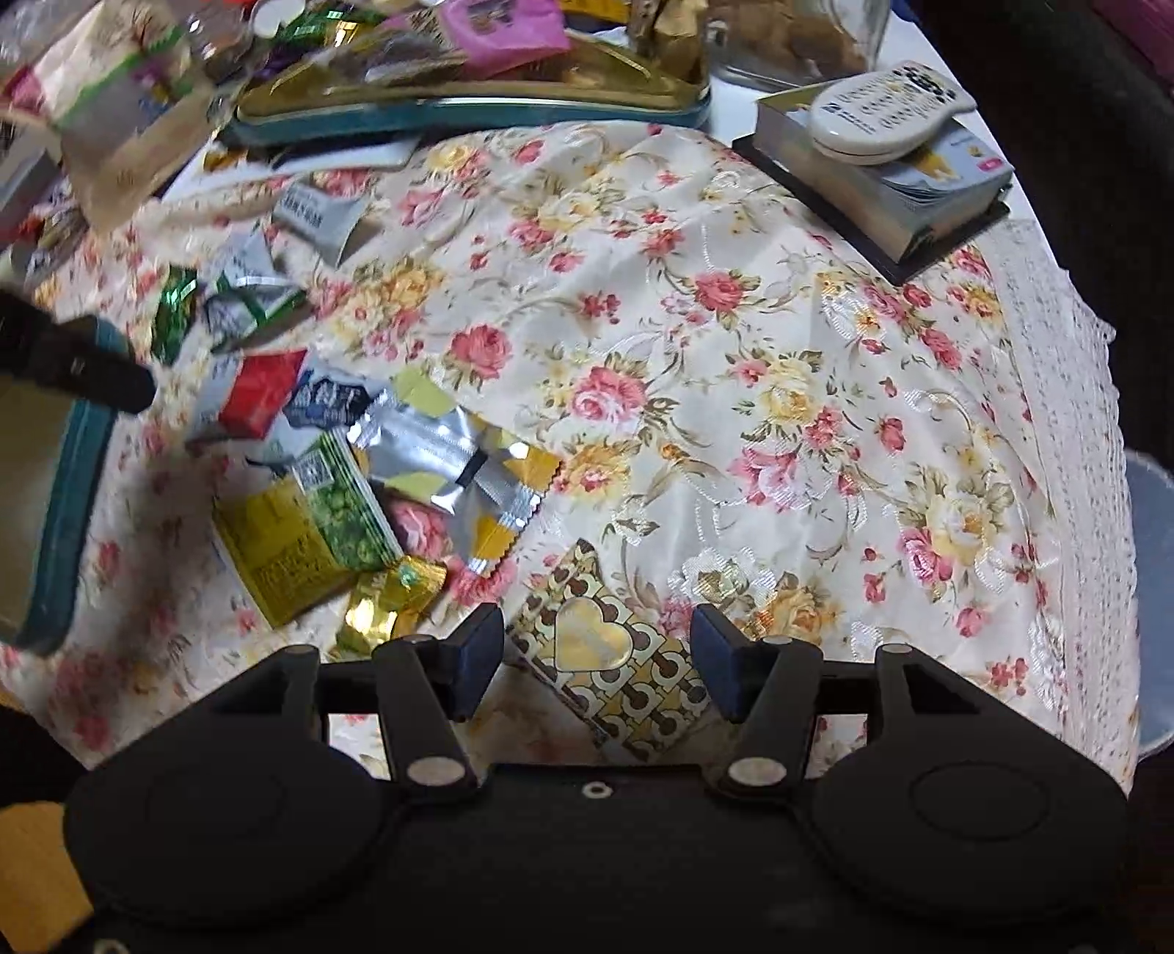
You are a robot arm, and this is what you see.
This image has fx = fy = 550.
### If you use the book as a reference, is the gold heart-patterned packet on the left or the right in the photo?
Left.

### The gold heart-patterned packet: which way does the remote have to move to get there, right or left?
Left.

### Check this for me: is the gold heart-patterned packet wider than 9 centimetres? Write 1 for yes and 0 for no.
0

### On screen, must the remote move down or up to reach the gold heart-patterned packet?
Down.

